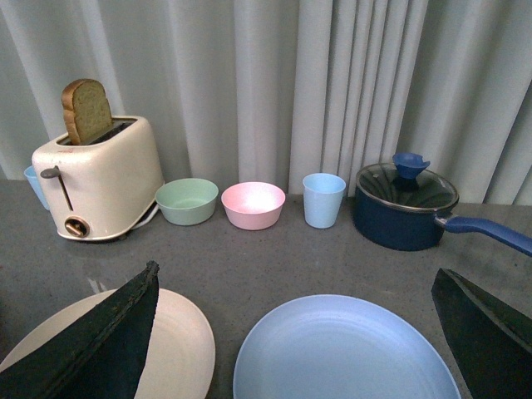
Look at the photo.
right or left: gripper position relative to the cream plate seen at [179, 361] in the photo?
[A] left [B] right
[B] right
Do your fingertips sit left of the light blue plate seen at [324, 347]?
[A] No [B] Yes
[B] Yes
